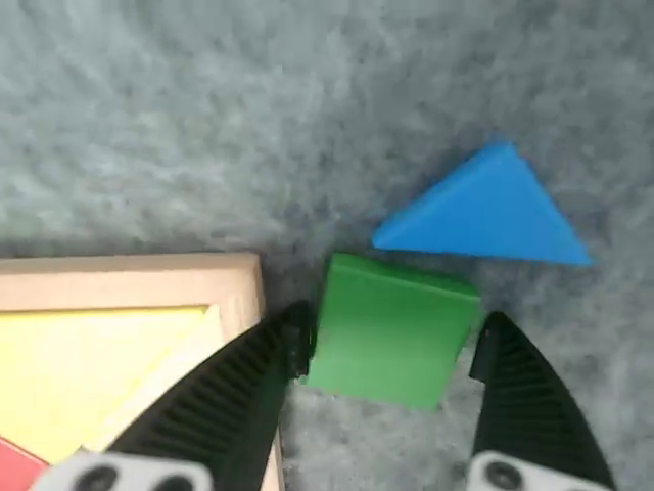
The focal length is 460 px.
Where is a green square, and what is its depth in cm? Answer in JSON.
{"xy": [393, 343], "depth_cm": 11.3}
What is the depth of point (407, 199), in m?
0.106
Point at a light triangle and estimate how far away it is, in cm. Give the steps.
Location: (480, 210)
Endpoints: (480, 255), (489, 144)
Span in the image = √((489 - 480)² + (255 - 144)²) = 111 px
True span ≈ 2.4 cm
Depth = focal length · true span / span in the image = 460 · 2.4 / 111 = 9.9 cm
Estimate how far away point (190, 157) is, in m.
0.104
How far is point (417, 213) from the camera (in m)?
0.101
